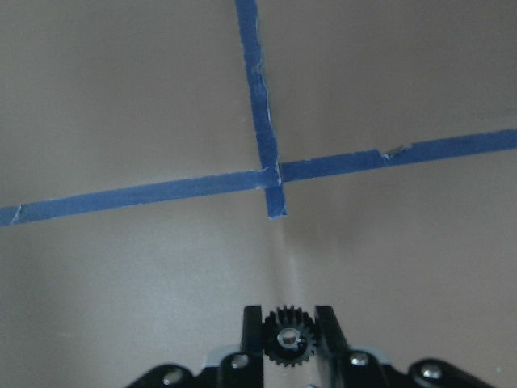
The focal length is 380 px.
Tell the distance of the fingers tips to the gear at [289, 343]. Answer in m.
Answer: 0.017 m.
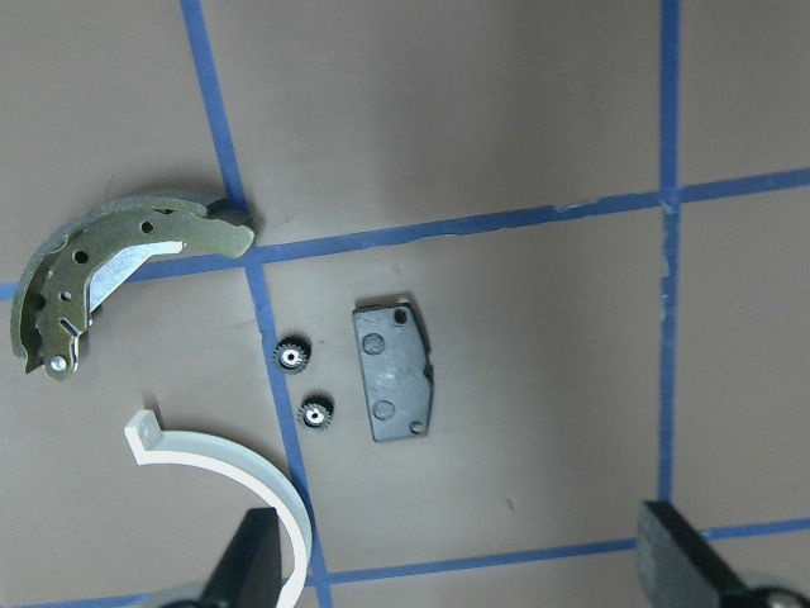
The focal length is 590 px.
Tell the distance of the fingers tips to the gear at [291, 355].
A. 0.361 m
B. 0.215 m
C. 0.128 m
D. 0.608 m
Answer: B
